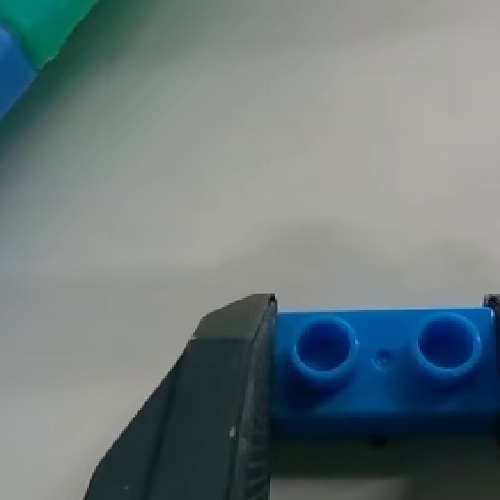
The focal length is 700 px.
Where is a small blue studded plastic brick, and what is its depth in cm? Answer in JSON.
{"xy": [385, 369], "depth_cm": 9.4}
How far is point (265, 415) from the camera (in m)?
0.095
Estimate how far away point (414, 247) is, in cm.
11.2
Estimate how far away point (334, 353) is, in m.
0.096
